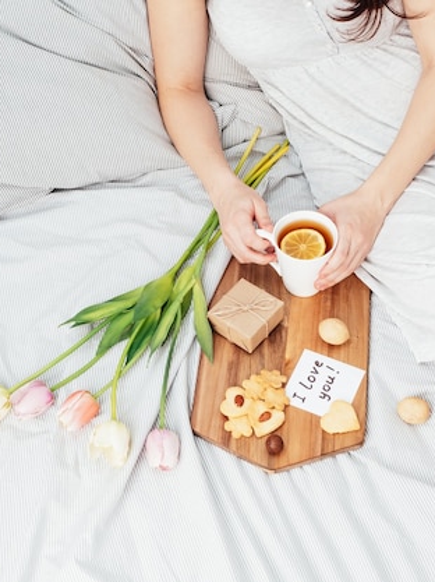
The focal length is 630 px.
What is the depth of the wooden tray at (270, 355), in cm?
99.3
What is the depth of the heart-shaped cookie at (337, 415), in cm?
91.0
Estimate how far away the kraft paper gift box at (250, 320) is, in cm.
98.8
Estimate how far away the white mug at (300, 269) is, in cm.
97.4
